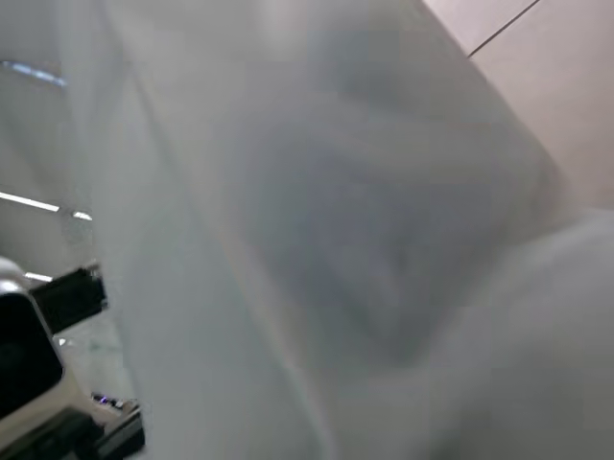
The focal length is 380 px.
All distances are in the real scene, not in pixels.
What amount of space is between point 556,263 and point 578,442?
55 mm

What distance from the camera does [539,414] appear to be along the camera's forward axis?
11.8cm

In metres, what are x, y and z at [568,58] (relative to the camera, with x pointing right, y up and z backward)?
(0.103, 0.067, -0.147)

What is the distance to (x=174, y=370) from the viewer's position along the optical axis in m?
0.104

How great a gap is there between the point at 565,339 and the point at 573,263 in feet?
0.080

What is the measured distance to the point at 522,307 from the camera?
12.9 cm

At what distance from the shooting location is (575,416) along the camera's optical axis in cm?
11.5

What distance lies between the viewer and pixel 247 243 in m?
0.125

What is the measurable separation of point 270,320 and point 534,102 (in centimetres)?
13.9

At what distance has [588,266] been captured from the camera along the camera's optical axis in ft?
0.373

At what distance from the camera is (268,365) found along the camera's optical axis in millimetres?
114

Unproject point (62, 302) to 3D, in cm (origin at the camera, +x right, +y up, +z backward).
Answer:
(-9.2, -2.8, -14.2)

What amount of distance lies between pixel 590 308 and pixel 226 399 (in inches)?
4.48

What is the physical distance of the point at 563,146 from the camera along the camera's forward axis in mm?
144

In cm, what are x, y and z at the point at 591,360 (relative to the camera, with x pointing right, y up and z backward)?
(8.7, -4.0, -11.5)

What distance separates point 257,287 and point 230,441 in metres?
0.044

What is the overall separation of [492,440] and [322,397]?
0.184ft

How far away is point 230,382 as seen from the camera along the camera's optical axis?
11.2cm
